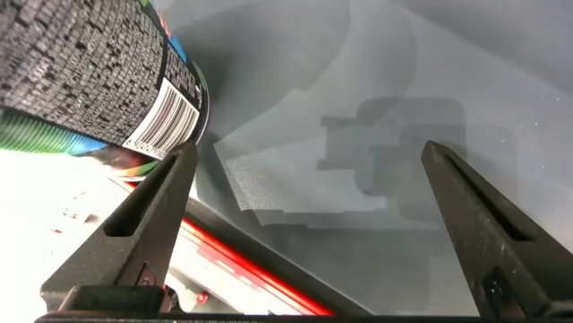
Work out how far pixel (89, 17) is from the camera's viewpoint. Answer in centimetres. 7.1 centimetres
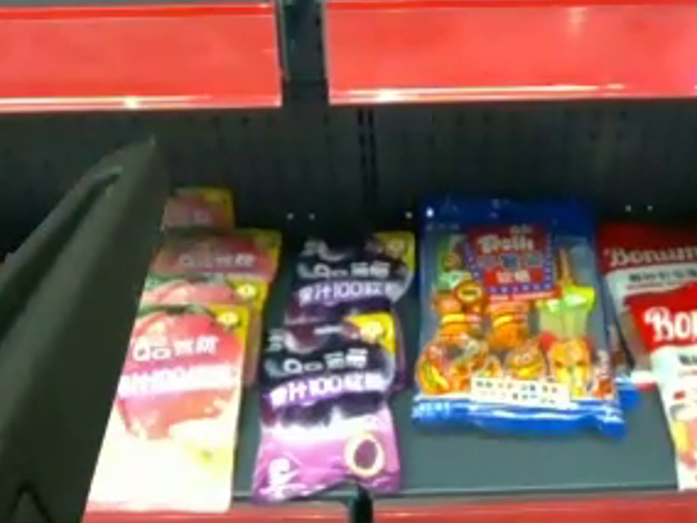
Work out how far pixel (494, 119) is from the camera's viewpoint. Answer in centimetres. 71.2 centimetres
